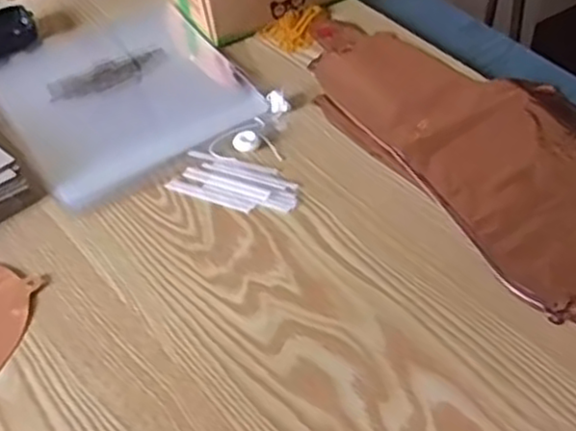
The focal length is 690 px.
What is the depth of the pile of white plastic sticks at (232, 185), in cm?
57.9
